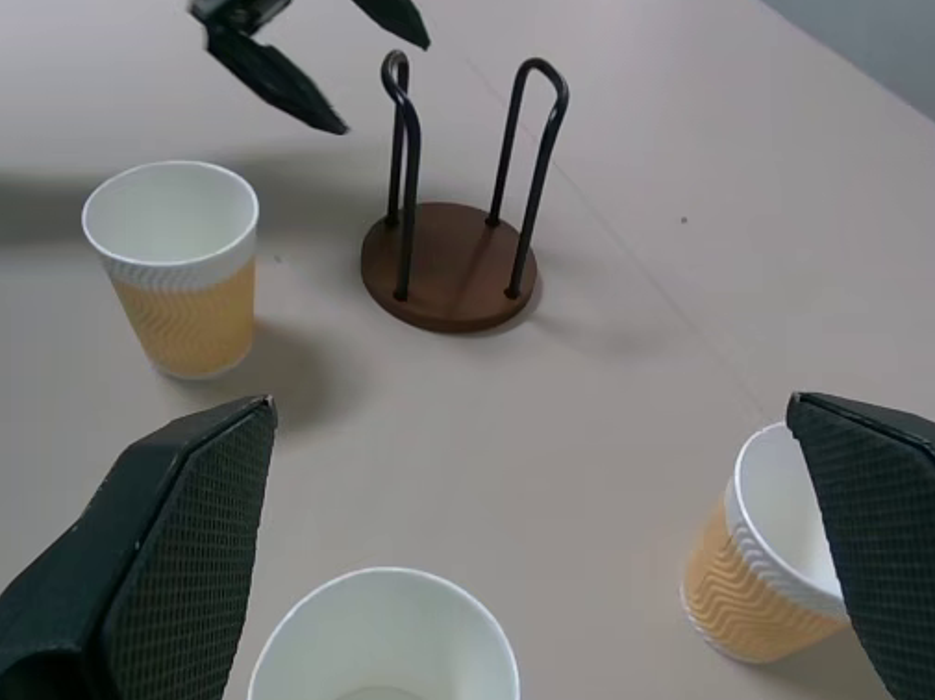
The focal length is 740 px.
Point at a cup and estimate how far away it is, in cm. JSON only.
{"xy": [386, 684], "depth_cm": 27.6}
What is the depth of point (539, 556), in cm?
32.9
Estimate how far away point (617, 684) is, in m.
0.297
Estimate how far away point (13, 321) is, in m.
0.378
